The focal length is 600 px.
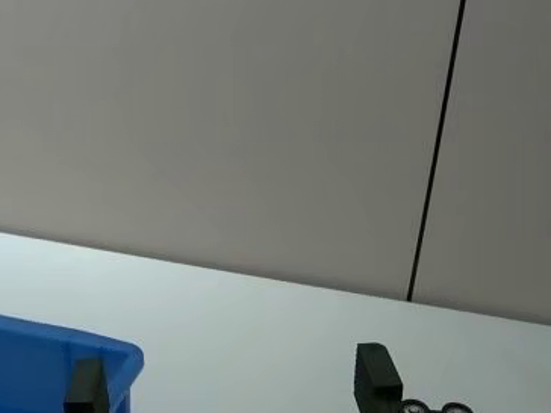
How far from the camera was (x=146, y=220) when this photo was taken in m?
0.605

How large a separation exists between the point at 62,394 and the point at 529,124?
0.412 meters

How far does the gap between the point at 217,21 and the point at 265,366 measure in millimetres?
293

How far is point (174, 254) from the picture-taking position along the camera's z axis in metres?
0.615

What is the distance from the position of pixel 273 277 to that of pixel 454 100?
0.239 meters

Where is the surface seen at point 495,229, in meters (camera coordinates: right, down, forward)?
(0.192, 0.020, 0.543)

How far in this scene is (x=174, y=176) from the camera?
1.900 ft

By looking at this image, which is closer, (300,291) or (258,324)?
(258,324)

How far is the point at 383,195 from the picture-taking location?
0.550 metres

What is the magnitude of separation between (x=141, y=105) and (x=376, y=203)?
23.6 centimetres

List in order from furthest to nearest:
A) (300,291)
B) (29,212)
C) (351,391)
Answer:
1. (29,212)
2. (300,291)
3. (351,391)

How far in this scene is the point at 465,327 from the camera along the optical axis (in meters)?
0.541

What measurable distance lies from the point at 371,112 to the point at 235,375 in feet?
0.813

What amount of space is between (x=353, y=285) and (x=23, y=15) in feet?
1.334

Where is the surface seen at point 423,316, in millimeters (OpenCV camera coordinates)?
(132, 100, 553)

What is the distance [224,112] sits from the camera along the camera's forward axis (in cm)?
54.5

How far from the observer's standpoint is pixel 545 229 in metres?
0.535

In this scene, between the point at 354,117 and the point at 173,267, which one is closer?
the point at 354,117

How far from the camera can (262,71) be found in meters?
0.525

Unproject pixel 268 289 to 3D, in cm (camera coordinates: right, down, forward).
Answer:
(-0.7, 7.9, 57.0)

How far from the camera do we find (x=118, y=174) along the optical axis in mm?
589

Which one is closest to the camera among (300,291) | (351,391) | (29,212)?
(351,391)

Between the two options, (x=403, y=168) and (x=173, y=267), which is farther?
(x=173, y=267)
